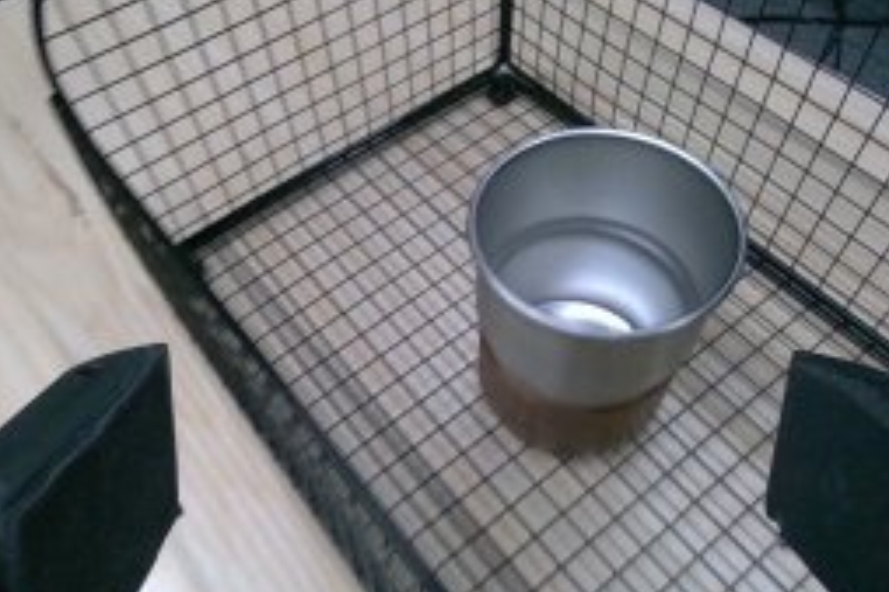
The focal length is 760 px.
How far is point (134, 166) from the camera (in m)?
0.379
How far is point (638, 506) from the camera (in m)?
0.264
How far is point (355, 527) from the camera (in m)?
0.262
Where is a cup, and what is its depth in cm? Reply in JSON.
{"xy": [603, 222], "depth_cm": 27.2}
